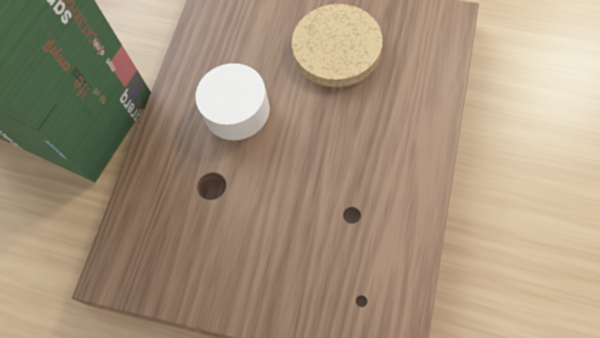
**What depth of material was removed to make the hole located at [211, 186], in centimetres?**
Approximately 1.1 cm.

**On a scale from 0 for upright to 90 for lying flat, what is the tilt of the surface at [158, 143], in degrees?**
Approximately 90°.

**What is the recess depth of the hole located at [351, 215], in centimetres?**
Approximately 0.6 cm.

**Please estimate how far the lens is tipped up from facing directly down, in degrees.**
Approximately 24°.

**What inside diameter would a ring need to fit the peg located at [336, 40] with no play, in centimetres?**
Approximately 4.3 cm.

